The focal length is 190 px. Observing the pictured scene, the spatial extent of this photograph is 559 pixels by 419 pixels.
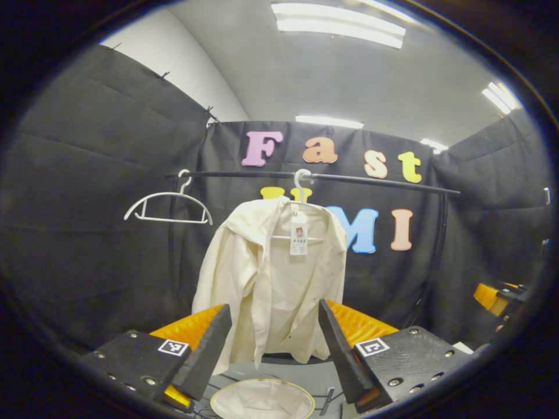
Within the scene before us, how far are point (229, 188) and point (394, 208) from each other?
1.201 metres

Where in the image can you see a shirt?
[274,285]

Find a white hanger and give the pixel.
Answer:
[301, 183]

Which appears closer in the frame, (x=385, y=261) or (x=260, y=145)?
(x=385, y=261)

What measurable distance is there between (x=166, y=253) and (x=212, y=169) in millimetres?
768

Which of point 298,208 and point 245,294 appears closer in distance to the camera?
point 245,294

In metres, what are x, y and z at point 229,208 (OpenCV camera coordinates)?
(-0.347, -0.007, 1.247)

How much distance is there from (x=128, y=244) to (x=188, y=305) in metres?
0.703

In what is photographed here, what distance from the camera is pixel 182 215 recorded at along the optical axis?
3.855ft

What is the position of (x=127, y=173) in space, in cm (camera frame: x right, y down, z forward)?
(-77.6, -21.3, 69.9)

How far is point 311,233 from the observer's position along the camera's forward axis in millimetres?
533

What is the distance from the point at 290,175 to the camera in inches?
19.38

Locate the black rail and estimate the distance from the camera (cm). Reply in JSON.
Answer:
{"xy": [379, 183], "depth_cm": 44.7}

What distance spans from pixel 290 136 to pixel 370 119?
2.334 m

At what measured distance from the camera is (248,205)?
1.273 ft

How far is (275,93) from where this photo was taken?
245.0 cm

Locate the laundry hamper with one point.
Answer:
(263, 398)

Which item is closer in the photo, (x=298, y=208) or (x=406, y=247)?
(x=298, y=208)

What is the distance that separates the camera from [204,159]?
1.320 m

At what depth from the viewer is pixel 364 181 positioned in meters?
0.455

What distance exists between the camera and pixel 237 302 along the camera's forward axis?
322 mm
